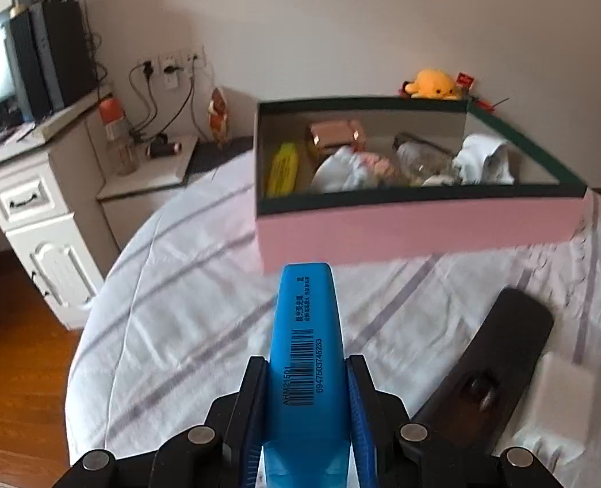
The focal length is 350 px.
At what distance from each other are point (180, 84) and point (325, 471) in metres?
1.337

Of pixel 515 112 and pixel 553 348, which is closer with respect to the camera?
pixel 553 348

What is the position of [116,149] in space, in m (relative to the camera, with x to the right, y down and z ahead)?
(-0.587, -0.314, 1.003)

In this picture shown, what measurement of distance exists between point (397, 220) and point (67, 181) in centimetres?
93.6

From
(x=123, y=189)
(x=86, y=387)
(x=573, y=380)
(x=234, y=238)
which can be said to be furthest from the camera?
(x=123, y=189)

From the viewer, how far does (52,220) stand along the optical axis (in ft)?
2.721

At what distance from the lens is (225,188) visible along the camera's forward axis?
1.121 feet

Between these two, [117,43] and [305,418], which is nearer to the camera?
[305,418]

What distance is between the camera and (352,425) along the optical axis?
0.087 m

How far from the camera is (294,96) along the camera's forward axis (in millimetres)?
1263

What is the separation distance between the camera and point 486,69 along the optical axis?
123.7 cm

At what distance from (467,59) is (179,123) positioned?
1.184 m

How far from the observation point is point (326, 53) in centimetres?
117.4

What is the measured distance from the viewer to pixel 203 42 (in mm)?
1090

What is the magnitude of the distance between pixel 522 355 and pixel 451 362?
4.3 centimetres

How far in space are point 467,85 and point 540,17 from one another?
1.887ft

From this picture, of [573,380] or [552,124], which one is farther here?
[552,124]

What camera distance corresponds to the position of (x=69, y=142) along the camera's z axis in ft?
2.691

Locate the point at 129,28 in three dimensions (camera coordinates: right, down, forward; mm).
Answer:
(-609, -794, 999)

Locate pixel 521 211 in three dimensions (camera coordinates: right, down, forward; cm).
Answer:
(17.0, -2.8, 23.5)

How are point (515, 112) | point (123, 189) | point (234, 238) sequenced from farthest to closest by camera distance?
1. point (515, 112)
2. point (123, 189)
3. point (234, 238)

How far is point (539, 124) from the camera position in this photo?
140.1 centimetres

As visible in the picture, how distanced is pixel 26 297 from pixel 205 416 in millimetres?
1641
